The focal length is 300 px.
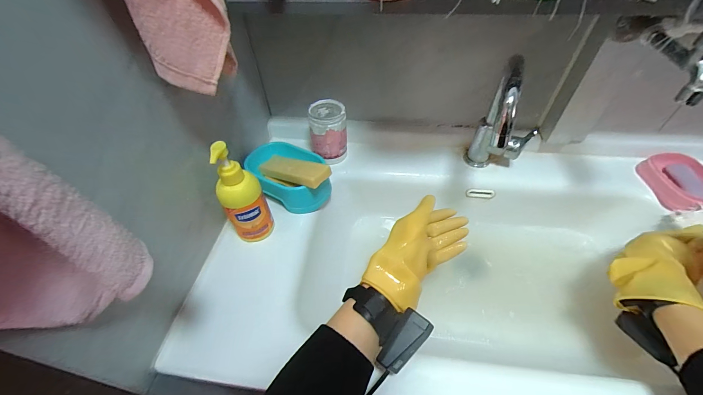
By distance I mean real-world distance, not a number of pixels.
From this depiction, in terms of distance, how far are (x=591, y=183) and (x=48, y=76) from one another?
2.557 ft

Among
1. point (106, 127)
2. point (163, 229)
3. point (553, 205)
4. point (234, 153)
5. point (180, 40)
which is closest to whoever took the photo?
point (106, 127)

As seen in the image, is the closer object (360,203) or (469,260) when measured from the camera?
(469,260)

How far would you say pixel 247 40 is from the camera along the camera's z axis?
1.795ft

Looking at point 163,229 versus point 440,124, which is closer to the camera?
point 163,229

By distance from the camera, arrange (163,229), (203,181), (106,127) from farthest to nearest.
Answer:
(203,181) > (163,229) > (106,127)

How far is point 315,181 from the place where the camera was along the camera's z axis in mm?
474

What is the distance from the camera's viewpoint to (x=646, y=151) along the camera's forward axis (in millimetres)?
612

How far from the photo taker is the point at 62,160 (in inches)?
8.23

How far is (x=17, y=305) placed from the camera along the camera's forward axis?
0.730 ft

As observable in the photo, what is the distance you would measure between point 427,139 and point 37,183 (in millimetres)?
597

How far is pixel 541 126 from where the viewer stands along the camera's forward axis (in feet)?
1.951

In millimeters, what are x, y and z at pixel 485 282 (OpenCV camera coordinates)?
(254, 160, 559)

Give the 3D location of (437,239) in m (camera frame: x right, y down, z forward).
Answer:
(0.133, 0.066, 0.456)

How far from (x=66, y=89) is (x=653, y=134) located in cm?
90.3

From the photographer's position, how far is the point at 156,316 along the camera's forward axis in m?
0.381

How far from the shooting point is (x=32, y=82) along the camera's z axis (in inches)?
7.90

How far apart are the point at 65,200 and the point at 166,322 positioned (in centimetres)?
29.0

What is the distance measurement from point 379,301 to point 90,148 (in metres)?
0.315

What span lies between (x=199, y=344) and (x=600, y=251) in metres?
0.697

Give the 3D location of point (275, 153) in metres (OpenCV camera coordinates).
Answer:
(-0.144, -0.083, 0.560)

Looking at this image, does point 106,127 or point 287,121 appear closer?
point 106,127

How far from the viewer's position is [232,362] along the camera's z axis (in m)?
0.453
